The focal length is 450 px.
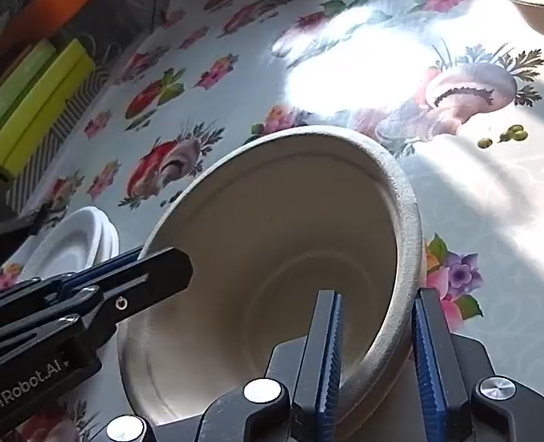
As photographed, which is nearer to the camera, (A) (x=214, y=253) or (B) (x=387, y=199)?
(B) (x=387, y=199)

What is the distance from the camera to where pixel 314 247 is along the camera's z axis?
7.83 inches

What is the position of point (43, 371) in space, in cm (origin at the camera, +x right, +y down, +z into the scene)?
(-6.9, 4.4, 11.6)

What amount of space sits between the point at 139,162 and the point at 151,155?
0.057 feet

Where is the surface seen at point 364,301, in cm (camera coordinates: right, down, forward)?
(3.6, 3.2, 17.4)

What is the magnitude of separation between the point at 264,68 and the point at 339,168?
0.257 meters

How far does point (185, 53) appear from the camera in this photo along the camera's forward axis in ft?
1.897

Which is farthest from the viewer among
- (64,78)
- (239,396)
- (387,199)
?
(64,78)

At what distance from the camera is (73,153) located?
61.3cm

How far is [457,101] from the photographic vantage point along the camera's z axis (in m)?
0.233

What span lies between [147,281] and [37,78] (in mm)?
720

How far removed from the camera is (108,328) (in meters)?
0.152

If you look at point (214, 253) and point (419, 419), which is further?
point (214, 253)

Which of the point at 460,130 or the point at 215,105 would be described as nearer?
the point at 460,130

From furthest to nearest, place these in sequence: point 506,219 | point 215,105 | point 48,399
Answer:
point 215,105
point 506,219
point 48,399

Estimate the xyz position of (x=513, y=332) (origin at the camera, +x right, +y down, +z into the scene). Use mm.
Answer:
(88, 44, 147)

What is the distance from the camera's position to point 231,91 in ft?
1.341

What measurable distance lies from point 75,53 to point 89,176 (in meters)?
0.368

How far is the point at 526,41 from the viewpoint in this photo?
226 millimetres

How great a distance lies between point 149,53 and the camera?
0.693 meters

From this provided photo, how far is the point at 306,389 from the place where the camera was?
8.4cm

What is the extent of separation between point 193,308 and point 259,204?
55 mm

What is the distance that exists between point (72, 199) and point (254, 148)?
0.395 meters
